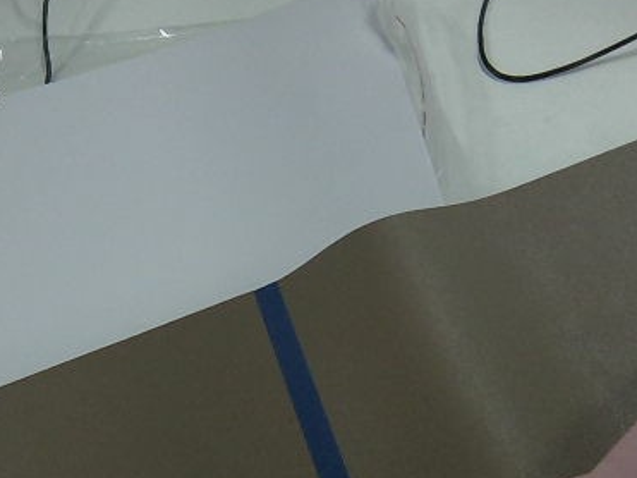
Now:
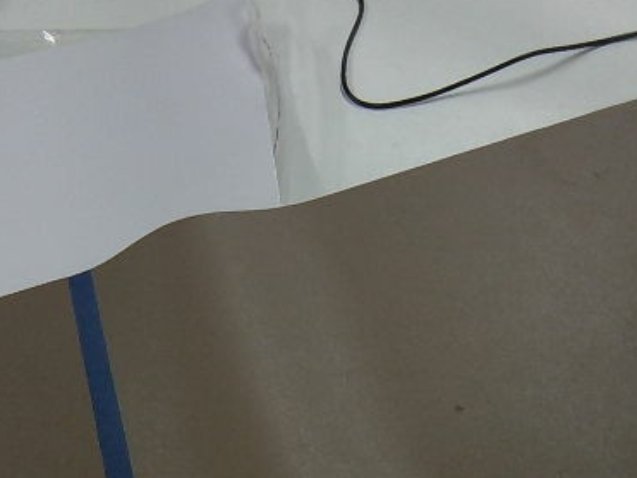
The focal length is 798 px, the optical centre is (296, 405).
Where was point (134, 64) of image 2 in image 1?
[259, 55]
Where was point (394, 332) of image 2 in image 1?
[624, 331]
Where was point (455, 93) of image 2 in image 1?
[608, 58]
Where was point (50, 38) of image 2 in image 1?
[167, 36]
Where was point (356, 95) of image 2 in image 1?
[498, 69]
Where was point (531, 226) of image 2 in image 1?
out of view
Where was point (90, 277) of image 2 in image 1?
[277, 290]
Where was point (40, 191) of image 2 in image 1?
[178, 196]
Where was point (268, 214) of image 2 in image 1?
[461, 208]
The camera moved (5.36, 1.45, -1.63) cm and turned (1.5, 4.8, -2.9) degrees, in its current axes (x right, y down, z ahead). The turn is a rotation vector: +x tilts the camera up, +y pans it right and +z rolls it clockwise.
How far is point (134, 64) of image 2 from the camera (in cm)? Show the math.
Same point in image 1: (259, 55)
Lens distortion: small
With the camera's turn undone = (259, 55) rotated by (-1.5, -4.8, 2.9) degrees = (210, 74)
Parallax in x = 210 - 134 = 76 px
Pixels from centre = 210 - 296 = -86 px
Depth = (focal length * move right - pixels from centre * move ahead) / parallax = (798 * 5.36 - (-86) * (-1.63)) / 76 = (4277.28 - 140.18) / 76 = 4137.1 / 76 = 54.4 cm
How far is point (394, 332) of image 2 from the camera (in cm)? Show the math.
Same point in image 1: (624, 331)
Lens distortion: small
With the camera's turn undone = (624, 331) rotated by (-1.5, -4.8, 2.9) degrees = (550, 368)
Parallax in x = 550 - 394 = 156 px
Pixels from centre = 550 - 296 = 254 px
Depth = (focal length * move right - pixels from centre * move ahead) / parallax = (798 * 5.36 - 254 * (-1.63)) / 156 = (4277.28 - (-414.02)) / 156 = 4691.3 / 156 = 30.1 cm
